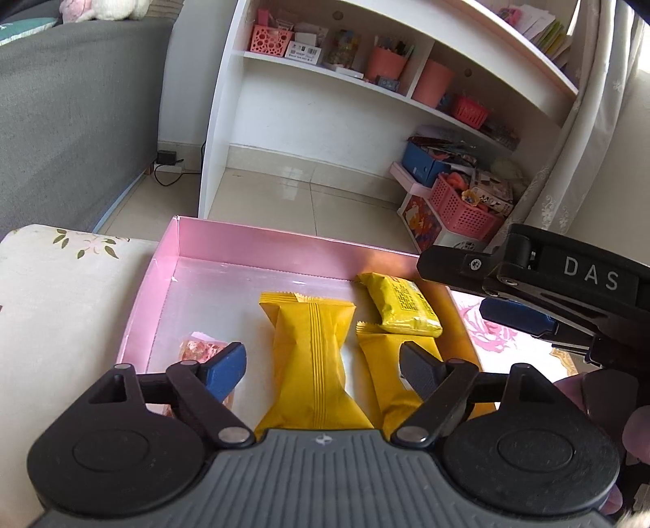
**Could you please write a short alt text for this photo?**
A black gripper reaches over a pink tray holding yellow packets, with white shelves behind.

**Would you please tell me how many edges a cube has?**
Twelve

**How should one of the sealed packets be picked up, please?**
Gently, without crushing or tearing it.

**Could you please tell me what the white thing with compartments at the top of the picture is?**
A shelving unit

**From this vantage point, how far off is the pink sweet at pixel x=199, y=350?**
17.4 centimeters.

